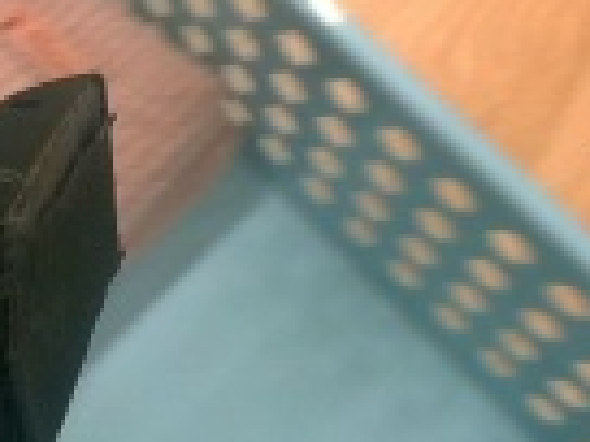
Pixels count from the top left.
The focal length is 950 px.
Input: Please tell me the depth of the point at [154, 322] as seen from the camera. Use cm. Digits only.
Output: 24.3
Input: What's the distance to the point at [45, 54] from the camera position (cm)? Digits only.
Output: 22.4
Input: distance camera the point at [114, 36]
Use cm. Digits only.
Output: 22.7
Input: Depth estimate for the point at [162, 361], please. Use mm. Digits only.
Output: 240
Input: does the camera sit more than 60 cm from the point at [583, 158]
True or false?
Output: false
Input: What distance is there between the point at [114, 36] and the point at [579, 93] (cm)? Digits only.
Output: 13.8
